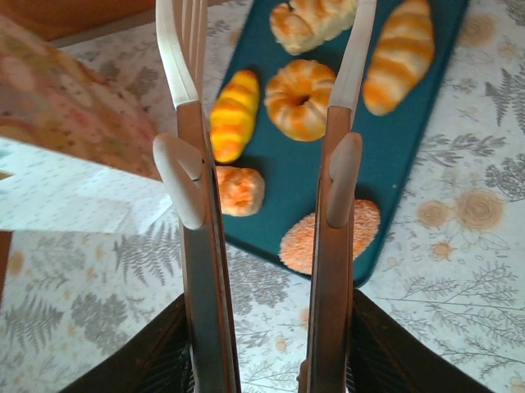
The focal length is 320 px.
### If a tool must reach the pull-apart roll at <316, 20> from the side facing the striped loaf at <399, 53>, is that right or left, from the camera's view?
right

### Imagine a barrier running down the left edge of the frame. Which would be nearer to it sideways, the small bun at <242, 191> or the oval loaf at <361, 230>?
the small bun

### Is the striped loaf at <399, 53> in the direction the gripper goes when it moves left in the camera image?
no

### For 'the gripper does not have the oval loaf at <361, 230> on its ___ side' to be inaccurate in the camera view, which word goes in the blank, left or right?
right

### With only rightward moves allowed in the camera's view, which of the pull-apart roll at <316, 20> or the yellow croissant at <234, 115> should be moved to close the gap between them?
the yellow croissant

